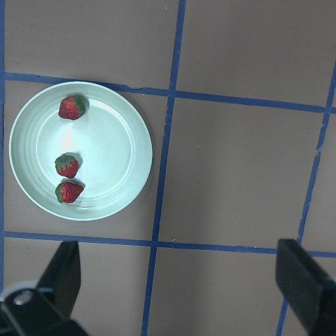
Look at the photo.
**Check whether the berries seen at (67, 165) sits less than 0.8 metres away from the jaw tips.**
yes

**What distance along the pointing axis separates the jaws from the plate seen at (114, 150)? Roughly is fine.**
It's 0.32 metres.

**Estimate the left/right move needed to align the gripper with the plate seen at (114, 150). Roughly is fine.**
It comes to 0.08 metres to the left.

